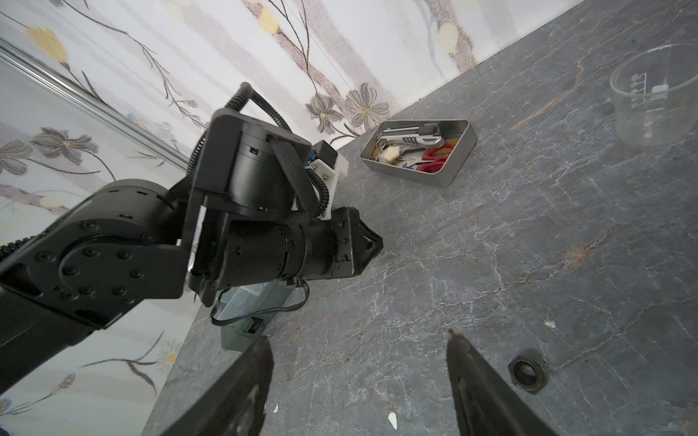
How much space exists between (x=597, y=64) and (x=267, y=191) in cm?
38.0

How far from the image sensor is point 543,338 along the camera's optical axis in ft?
0.641

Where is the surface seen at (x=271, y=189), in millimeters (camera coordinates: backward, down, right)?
(-172, -13, -61)

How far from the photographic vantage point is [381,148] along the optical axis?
18.58 inches

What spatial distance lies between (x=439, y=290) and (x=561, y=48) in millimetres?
339

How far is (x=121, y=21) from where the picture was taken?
0.511 metres

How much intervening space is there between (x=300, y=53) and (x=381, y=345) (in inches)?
20.45

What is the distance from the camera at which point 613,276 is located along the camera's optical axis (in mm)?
187

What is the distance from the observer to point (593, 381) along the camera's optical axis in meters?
0.168

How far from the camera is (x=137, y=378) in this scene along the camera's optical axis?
0.619 m

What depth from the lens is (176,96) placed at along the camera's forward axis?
0.633 metres

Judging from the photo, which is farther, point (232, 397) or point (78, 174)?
point (78, 174)

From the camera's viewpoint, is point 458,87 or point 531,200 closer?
point 531,200

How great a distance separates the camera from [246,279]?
0.188 meters

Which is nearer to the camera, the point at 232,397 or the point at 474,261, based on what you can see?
the point at 232,397

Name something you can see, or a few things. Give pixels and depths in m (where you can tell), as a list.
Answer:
- clear beaker (657, 95)
- metal tin (453, 166): 0.323 m

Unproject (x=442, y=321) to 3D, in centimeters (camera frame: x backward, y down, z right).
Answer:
(-25.2, 10.7, 8.6)

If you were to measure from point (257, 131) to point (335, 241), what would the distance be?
0.418 feet
